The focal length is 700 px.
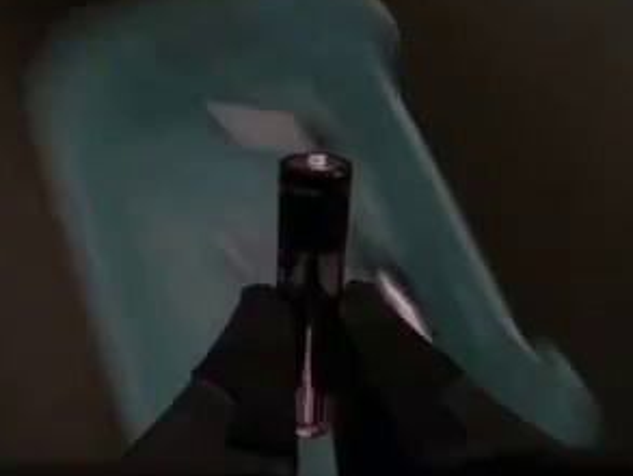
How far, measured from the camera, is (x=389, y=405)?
6.9cm

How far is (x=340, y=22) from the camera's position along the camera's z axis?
21.0 cm

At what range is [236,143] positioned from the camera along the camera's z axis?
24.5 cm

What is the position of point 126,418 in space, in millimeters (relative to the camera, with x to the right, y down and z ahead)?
(-60, 57, 221)

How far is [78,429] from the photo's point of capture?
219 mm

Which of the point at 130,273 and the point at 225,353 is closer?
the point at 225,353

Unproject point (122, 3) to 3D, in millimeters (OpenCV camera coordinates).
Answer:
(-76, -92, 265)

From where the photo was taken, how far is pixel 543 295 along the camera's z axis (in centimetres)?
24.7

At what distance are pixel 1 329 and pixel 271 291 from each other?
0.524 ft

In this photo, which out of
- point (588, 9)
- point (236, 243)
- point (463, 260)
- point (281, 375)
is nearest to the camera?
point (281, 375)

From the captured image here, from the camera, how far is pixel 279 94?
24.4 centimetres

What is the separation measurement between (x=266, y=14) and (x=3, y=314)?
13.0 centimetres

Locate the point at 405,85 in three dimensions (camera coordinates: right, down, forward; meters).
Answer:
(0.032, -0.057, 0.266)

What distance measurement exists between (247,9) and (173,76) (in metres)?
0.033

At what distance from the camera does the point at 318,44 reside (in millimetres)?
221

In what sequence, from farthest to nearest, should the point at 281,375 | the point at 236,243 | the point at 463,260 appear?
the point at 236,243, the point at 463,260, the point at 281,375

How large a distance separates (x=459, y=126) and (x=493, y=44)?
0.039 metres

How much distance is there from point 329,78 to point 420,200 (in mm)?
52

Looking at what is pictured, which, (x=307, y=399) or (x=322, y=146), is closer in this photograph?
(x=307, y=399)

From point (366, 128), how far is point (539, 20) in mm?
100

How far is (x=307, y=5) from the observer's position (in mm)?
208

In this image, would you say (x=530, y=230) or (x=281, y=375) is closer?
(x=281, y=375)

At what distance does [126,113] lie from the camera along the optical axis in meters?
0.222
